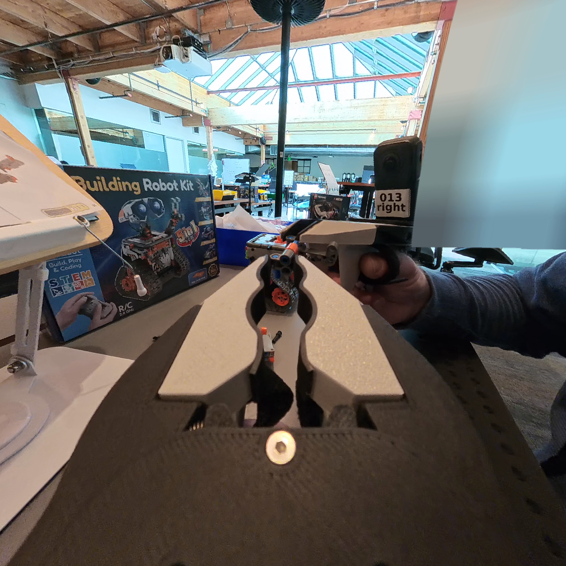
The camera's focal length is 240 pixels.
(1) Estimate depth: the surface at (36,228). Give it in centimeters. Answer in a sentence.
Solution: The surface at (36,228) appears at a camera distance of 18.6 centimeters.
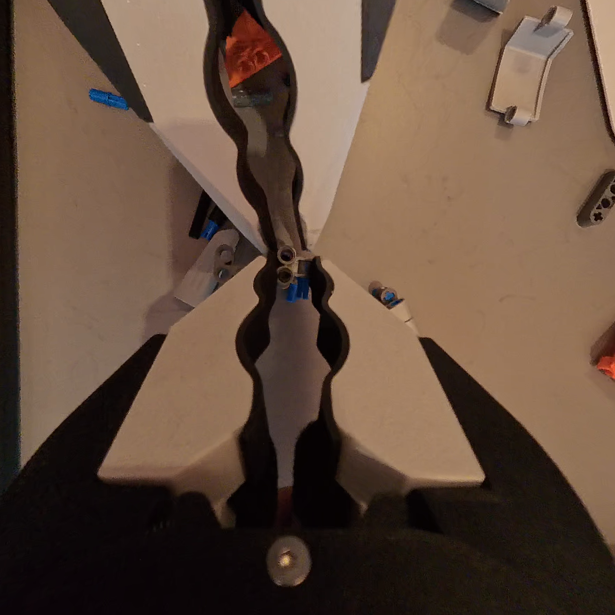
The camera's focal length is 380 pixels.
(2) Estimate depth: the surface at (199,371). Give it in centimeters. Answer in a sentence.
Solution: The surface at (199,371) appears at a camera distance of 8.3 centimeters.
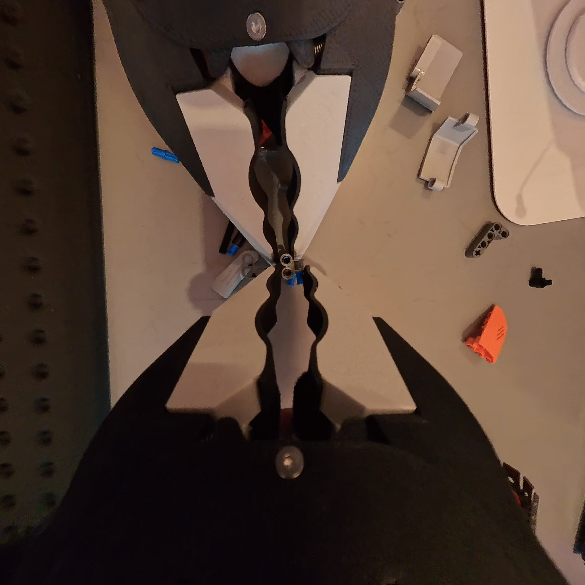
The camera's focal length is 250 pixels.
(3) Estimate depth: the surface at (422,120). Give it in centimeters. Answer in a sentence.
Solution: The surface at (422,120) appears at a camera distance of 17.8 centimeters.
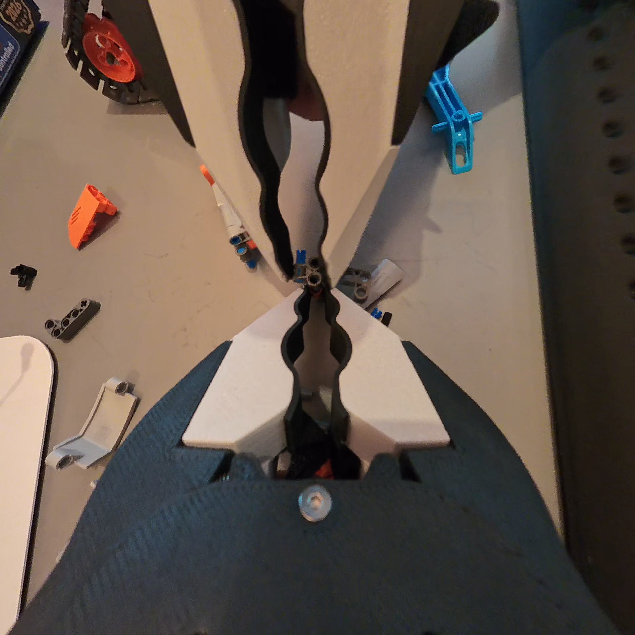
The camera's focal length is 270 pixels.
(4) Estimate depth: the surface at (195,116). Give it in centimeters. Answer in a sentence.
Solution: The surface at (195,116) appears at a camera distance of 8.4 centimeters.
